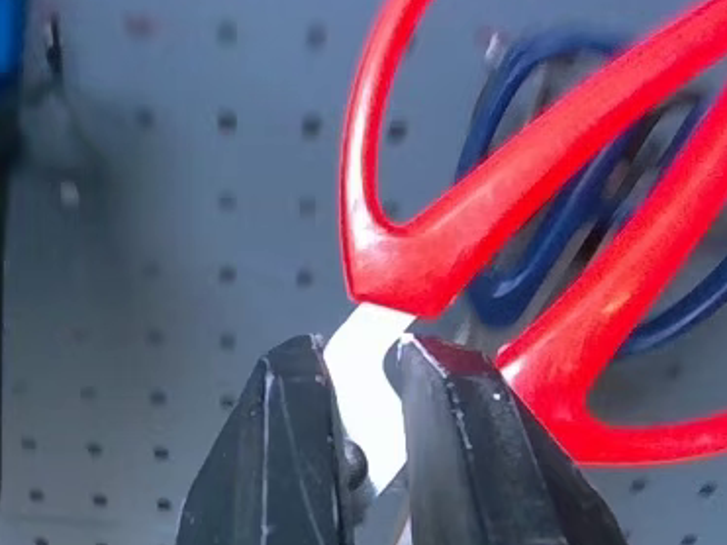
What's the camera depth reading for pixel [363, 179]?
Answer: approx. 12.2 cm
how far between pixel [290, 428] and pixel [120, 112]
Answer: approx. 17.5 cm
depth from camera for pixel [71, 373]
Answer: approx. 26.4 cm
If I'm looking through this camera, how far away is pixel [142, 216]?
Answer: approx. 23.9 cm
